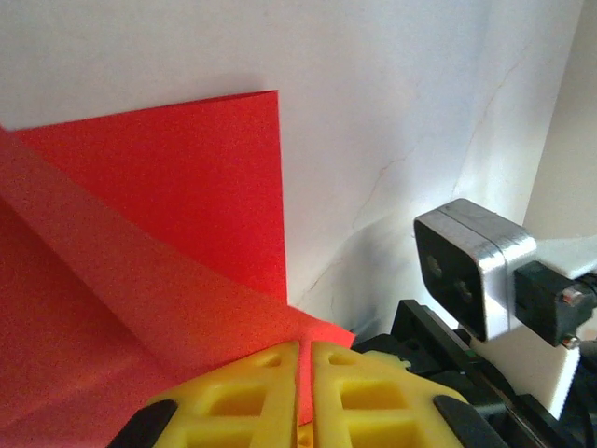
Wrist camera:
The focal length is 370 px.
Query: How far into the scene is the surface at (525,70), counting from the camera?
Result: The surface at (525,70) is at a depth of 30.4 centimetres.
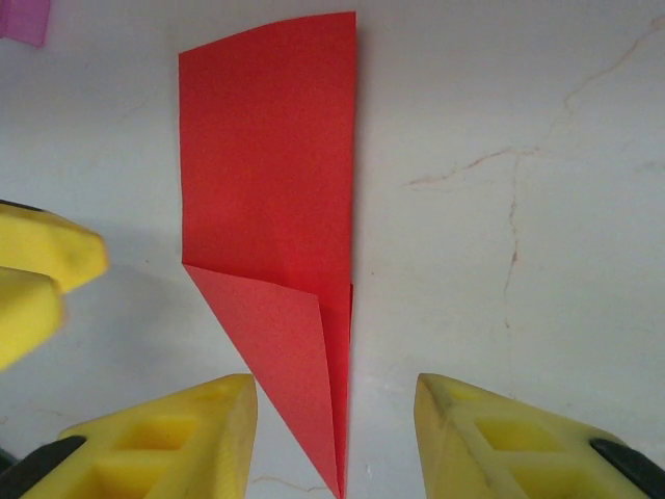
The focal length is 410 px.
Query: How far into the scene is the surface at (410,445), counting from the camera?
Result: The surface at (410,445) is at a depth of 15.8 centimetres.
